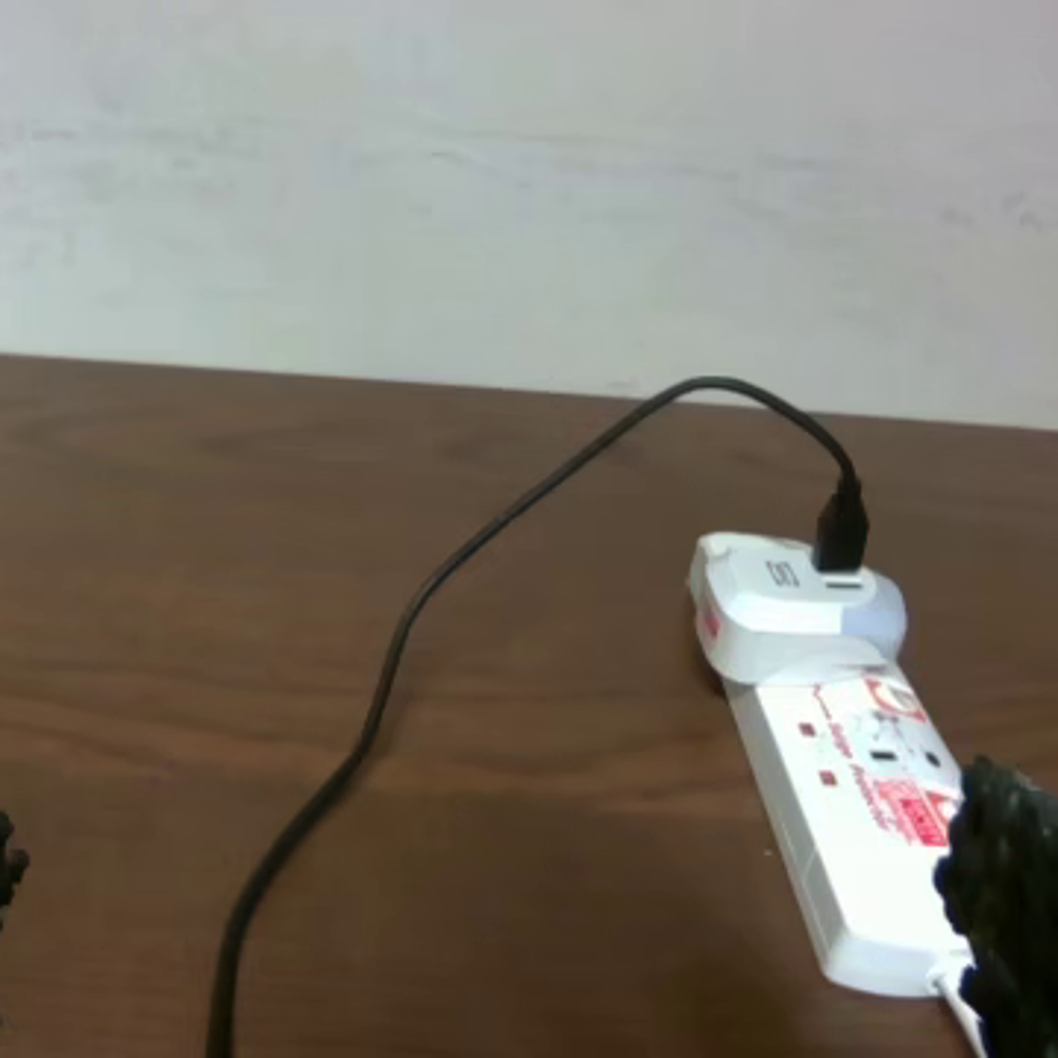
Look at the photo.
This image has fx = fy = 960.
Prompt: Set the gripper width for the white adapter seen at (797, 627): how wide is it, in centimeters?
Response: I'd put it at 6.0 cm.

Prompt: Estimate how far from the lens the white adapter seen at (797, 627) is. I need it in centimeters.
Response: The white adapter seen at (797, 627) sits about 33.0 cm away.

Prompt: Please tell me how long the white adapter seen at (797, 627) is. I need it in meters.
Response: 0.156 m.

